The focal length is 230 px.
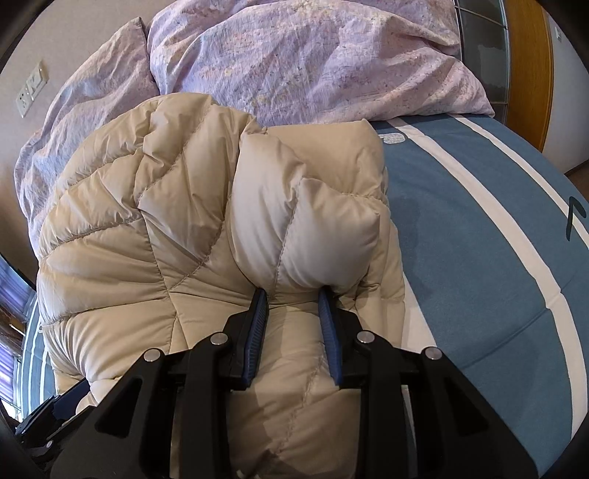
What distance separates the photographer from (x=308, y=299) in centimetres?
11.3

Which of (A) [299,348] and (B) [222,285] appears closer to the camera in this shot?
(A) [299,348]

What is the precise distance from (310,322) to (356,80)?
29.3 cm

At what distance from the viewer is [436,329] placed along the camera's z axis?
11.0 cm

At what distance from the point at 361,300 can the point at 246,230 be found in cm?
6.6

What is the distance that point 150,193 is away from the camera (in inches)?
3.61

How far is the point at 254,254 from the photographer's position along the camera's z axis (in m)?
0.102

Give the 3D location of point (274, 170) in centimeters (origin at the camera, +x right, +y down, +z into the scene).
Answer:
(-0.8, -2.8, 8.9)

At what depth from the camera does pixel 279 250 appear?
0.097 m

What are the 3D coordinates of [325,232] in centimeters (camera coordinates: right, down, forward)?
(1.2, -0.3, 8.7)

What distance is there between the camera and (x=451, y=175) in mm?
187

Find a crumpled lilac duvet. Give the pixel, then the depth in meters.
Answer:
(313, 59), 0.226 meters

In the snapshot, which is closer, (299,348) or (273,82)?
(299,348)

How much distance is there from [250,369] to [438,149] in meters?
0.289

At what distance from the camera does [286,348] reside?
0.294 ft

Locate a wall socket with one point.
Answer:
[31,90]

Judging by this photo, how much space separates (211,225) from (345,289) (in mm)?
72

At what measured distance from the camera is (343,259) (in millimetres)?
92

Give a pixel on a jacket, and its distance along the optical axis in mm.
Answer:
(317, 240), 89 mm
